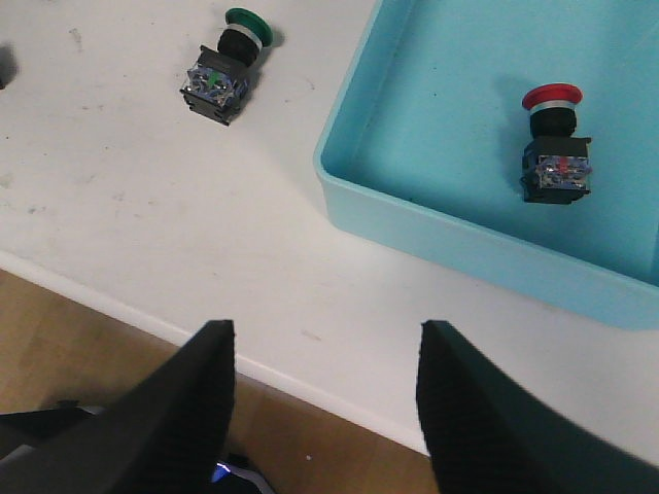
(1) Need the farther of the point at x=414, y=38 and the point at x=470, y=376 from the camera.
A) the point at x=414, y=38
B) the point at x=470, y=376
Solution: A)
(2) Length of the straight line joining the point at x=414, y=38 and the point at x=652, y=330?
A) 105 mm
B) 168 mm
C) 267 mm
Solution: C)
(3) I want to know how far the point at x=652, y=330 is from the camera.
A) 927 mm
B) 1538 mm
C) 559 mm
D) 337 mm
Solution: D)
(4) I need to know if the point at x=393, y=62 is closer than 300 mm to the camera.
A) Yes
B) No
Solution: B)
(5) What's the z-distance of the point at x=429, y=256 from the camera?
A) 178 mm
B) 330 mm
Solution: B)
